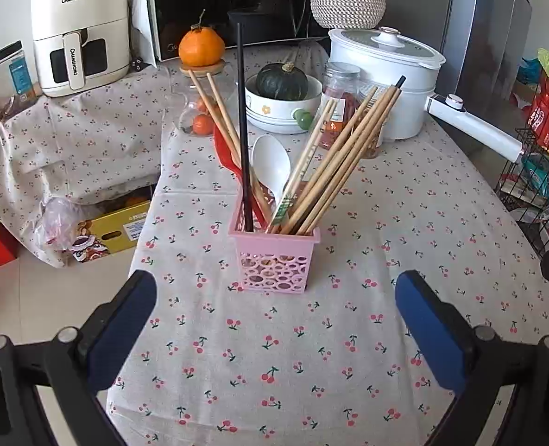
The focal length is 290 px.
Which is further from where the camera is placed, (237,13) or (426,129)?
(426,129)

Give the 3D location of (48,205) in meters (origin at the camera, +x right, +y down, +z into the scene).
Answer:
(-0.505, -0.023, 0.491)

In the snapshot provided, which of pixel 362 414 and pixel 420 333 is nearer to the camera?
pixel 420 333

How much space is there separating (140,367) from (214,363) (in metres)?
0.08

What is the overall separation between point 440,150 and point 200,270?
0.50 metres

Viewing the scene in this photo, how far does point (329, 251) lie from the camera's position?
0.34 m

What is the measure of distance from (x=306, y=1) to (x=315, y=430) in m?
0.79

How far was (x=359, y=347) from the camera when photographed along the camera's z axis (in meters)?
0.26

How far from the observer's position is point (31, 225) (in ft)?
1.78

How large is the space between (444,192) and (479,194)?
80 mm

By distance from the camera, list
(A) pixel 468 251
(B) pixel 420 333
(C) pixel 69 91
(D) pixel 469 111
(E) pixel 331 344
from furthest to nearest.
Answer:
(D) pixel 469 111, (C) pixel 69 91, (A) pixel 468 251, (E) pixel 331 344, (B) pixel 420 333

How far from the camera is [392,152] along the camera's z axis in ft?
1.59

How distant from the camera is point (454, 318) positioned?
0.07 m

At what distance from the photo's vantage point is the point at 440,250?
34.2cm

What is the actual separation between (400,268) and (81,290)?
28.32 inches

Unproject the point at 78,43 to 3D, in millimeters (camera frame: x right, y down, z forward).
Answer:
(-363, -314, 348)

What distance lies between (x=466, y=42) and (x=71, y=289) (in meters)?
1.18

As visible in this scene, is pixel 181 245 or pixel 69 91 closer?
pixel 181 245

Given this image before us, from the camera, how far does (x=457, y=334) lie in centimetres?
6.8

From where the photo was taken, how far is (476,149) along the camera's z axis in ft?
3.23

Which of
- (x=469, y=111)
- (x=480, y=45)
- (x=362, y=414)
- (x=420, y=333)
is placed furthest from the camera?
(x=469, y=111)

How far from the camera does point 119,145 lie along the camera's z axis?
564mm

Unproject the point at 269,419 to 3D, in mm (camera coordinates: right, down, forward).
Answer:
(-4, 178, 212)
